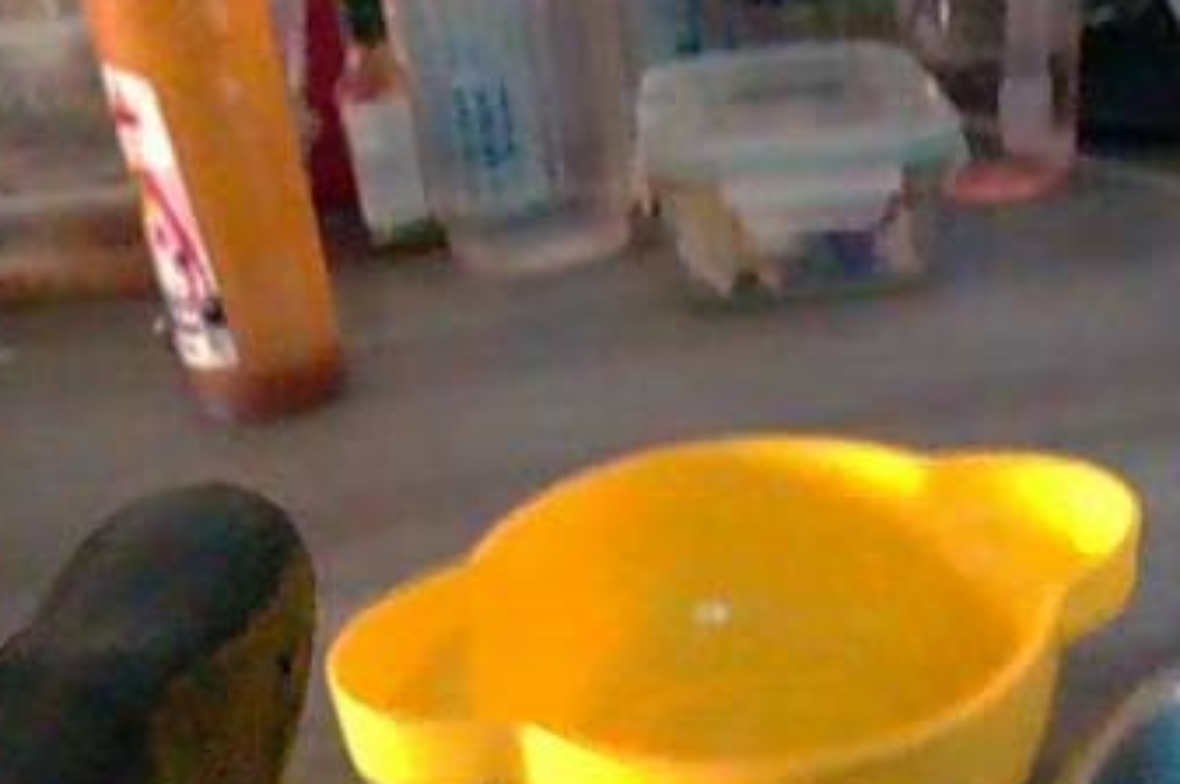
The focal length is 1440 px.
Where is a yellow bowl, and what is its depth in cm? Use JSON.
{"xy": [740, 670], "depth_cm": 28.0}
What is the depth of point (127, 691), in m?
0.073
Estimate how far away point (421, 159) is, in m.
0.564
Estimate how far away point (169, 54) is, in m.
0.399
